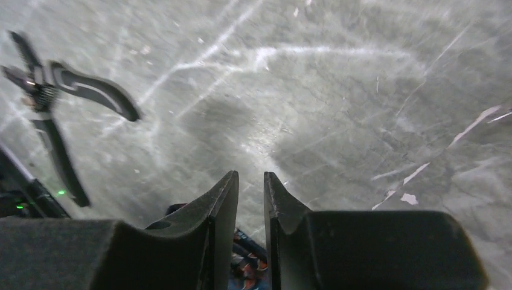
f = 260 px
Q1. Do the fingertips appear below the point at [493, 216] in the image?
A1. No.

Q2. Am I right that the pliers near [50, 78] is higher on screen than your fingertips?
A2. Yes.

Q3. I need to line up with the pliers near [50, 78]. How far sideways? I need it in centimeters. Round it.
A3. 18 centimeters to the left, approximately.

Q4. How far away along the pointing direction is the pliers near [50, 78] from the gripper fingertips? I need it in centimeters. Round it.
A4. I'd say 11 centimeters.

